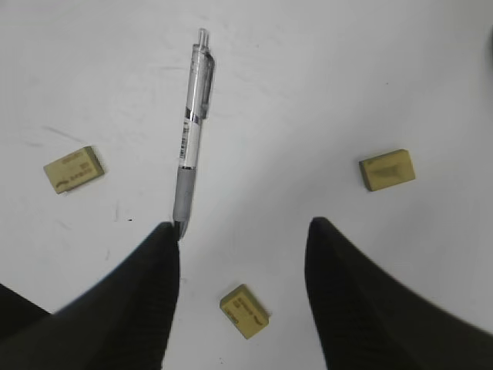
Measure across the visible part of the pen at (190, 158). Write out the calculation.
True size ≈ 14.5 cm
Edge pixels: (181, 238), (206, 30)
Size in pixels = sqrt((206 - 181)^2 + (238 - 30)^2) = 209 px
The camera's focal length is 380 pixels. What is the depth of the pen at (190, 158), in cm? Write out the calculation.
Distance = focal length * true size / size in pixels = 380 * 14.5 / 209 = 26.4 cm
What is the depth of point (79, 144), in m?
0.262
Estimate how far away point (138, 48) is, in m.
0.255
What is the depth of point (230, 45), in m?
0.256
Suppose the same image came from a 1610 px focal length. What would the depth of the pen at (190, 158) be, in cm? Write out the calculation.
Distance = focal length * true size / size in pixels = 1610 * 14.5 / 209 = 111.7 cm
